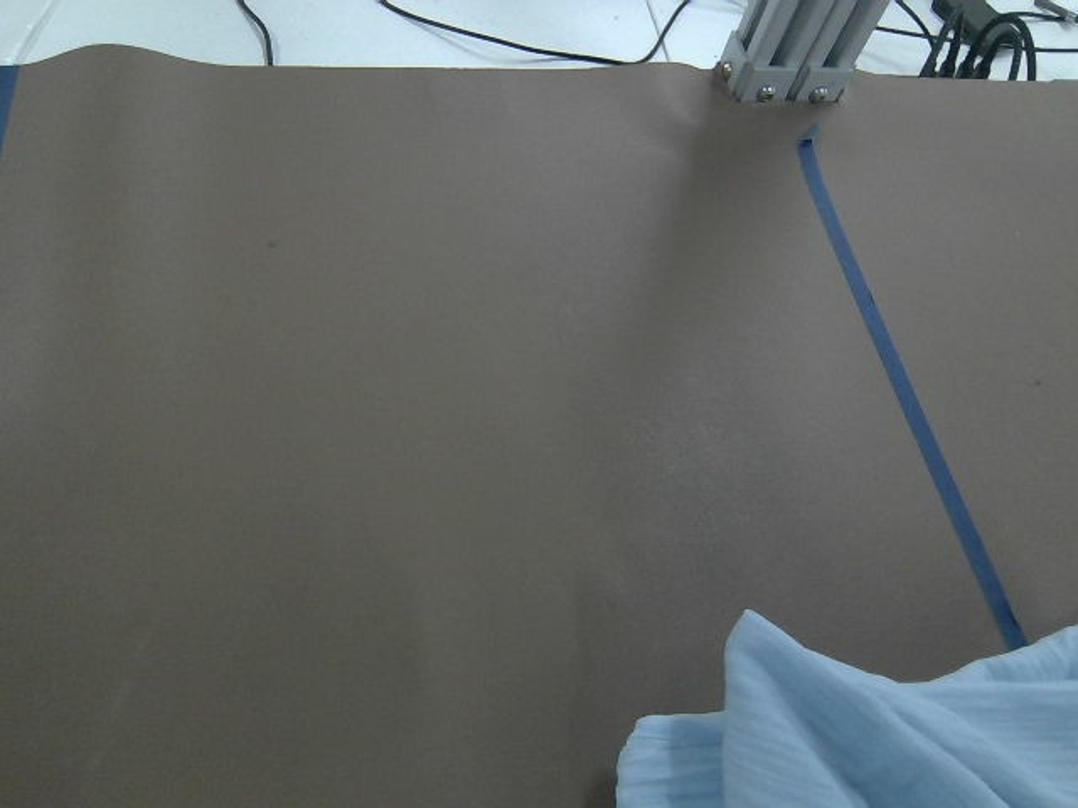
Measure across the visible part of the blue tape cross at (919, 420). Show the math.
Physical size ~ 27.6 cm
Edge pixels: (804, 138), (1013, 647)
Size in the image = sqrt((1013 - 804)**2 + (647 - 138)**2) = 550 px
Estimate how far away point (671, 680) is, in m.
0.282
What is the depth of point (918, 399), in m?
0.360
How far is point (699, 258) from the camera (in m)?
0.381
